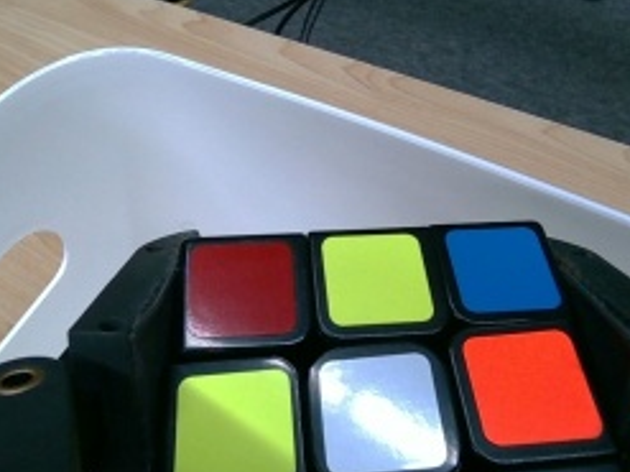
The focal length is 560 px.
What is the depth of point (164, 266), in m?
0.088
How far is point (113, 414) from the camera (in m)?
0.072
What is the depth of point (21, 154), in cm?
15.6
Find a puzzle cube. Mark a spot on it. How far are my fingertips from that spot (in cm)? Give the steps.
Where the fingertips would meet: at (358, 287), depth ≈ 11.2 cm
Puzzle cube: at (376, 381), depth ≈ 7.9 cm
Ahead = object depth - fingertip depth = 7.9 - 11.2 = -3.3 cm
Right of the fingertips ≈ 0.0 cm
Down from the fingertips ≈ 1.1 cm
Straight-line distance = sqrt(ahead^2 + right^2 + down^2) = sqrt((-3.3)^2 + 0.0^2 + 1.1^2) = 3.5 cm
